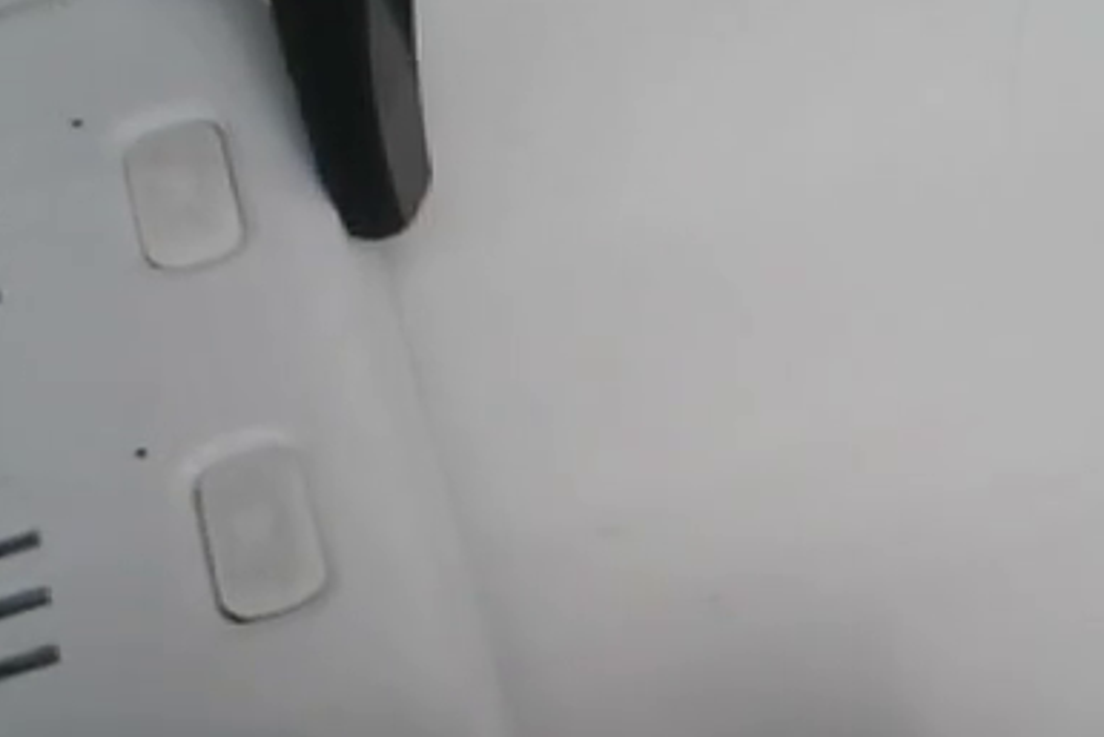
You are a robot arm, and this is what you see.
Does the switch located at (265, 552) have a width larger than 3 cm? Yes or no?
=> no
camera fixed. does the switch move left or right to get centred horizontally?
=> right
